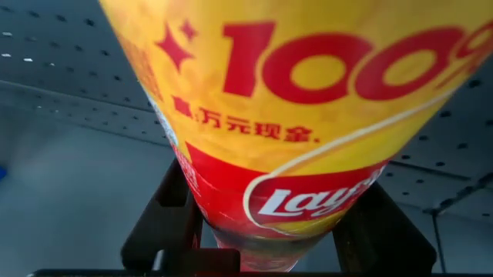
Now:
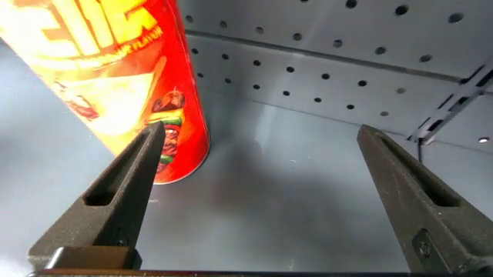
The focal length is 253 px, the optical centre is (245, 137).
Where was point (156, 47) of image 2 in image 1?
moved
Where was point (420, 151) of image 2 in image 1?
[435, 222]
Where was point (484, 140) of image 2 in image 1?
[485, 216]
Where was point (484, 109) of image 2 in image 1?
[485, 197]
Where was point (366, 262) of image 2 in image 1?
out of view
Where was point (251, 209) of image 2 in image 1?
out of view
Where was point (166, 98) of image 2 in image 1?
moved
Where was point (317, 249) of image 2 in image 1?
out of view
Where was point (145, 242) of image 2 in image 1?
out of view
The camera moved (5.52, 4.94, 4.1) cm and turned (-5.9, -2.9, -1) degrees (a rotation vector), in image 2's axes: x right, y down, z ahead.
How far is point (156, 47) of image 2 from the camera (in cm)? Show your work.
In image 1: it moved, so can't triangulate
Depth by eye ≈ 11.5 cm
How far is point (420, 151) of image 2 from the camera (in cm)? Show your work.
In image 1: (435, 222)
Lens distortion: small
Without the rotation = (435, 222) rotated by (5.9, 2.9, 1) degrees = (448, 200)
Shift in y = 200 − 151 = 49 px
Pixels from centre = 200 − 137 = 63 px
Depth = (focal length × move down − pixels from centre × move ahead) / shift = (253 × 4.94 − 63 × 4.1) / 49 = (1249.82 − 258.3) / 49 = 991.52 / 49 = 20.2 cm
